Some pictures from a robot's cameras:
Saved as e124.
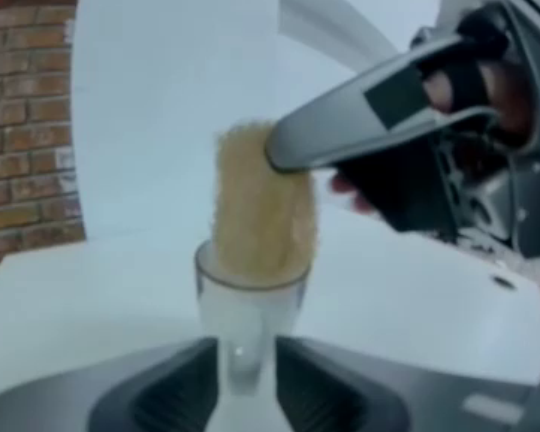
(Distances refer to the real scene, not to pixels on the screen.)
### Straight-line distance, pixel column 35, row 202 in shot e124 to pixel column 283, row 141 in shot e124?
0.598 m

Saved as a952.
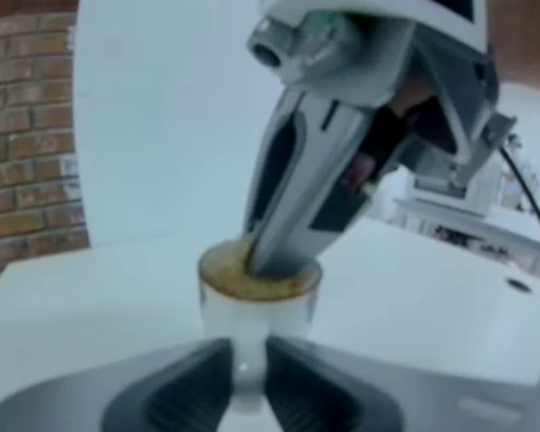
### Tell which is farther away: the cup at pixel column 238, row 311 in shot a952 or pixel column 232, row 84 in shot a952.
pixel column 232, row 84 in shot a952

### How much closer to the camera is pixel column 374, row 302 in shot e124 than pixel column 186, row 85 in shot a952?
0.086 m

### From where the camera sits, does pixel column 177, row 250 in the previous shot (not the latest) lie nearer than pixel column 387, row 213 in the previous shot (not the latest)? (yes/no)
no

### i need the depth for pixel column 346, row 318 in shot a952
0.237 m

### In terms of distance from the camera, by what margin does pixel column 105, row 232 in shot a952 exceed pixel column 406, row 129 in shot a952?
0.243 m

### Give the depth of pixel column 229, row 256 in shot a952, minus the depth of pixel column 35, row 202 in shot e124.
-0.225 m

